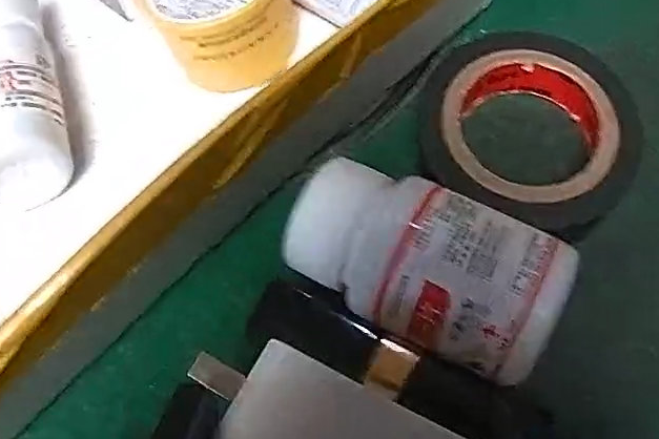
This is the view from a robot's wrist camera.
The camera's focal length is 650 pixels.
Q1. How long is the white pill bottle at pixel [435, 268], in centimetres? Just the number.
A1. 6.1

Q2. Can you estimate how wide the white pill bottle at pixel [435, 268] actually is, in centimetres? Just the number.
A2. 3.3

Q3. Of the two, the red-cored tape roll at pixel [552, 68] and the white pill bottle at pixel [435, 268], which one is farther back?
A3. red-cored tape roll

Q4. What is the Euclidean distance between the red-cored tape roll at pixel [552, 68] and the white pill bottle at pixel [435, 268], in centimetres? Just the number.
A4. 7.7

